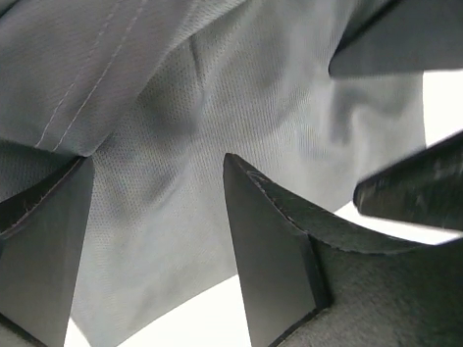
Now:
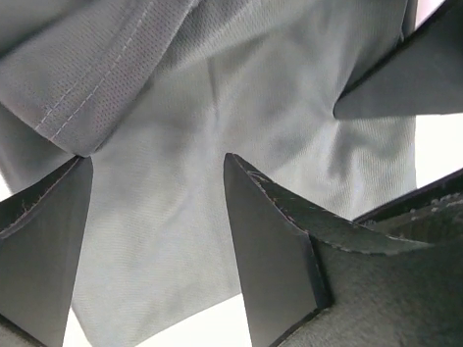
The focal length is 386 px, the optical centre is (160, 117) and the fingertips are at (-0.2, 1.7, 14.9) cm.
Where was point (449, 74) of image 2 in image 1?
out of view
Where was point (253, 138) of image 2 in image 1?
[244, 110]
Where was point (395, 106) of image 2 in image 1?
[399, 58]
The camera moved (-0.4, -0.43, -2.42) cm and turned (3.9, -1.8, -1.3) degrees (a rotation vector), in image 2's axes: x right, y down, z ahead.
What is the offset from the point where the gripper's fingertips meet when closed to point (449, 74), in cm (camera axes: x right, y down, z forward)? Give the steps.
Match in image 1: out of view, so can't triangulate
Depth: about 18.2 cm
Right of the camera: about 13.8 cm
Down from the camera: about -2.1 cm
Offset = (right, down, depth) - fingertips = (13.8, -2.1, 18.2) - (-0.2, 1.7, 14.9) = (14.0, -3.8, 3.3) cm
Between the fingers? no
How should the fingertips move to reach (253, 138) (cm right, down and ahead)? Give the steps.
Match in image 1: (244, 110)
Lens distortion: small
Without the rotation = (244, 110) rotated by (-3.9, 1.8, 1.3) degrees = (257, 138)
Shift in x = 257 - 253 = 4 px, too small to triangulate
Depth: about 20.0 cm
Right of the camera = (x - centre x) * depth / focal length = (253 - 160) * 20.0 / 386 = 4.8 cm
Down from the camera = (y - centre y) * depth / focal length = (138 - 117) * 20.0 / 386 = 1.1 cm
Offset = (right, down, depth) - fingertips = (4.8, 1.1, 20.0) - (-0.2, 1.7, 14.9) = (5.0, -0.6, 5.1) cm
Between the fingers? no
